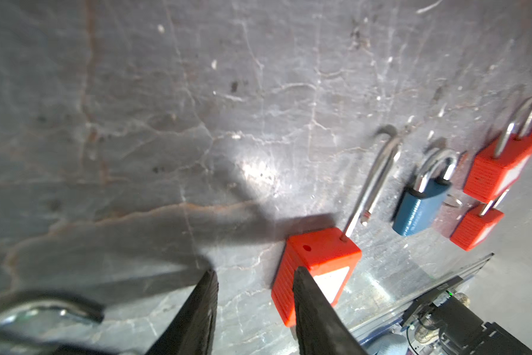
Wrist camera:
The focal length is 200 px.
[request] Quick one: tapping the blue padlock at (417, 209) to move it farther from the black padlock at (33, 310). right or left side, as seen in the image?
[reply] left
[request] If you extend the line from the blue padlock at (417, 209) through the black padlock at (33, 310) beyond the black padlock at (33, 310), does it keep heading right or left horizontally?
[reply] left
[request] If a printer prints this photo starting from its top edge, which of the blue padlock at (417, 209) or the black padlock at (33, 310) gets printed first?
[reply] the blue padlock
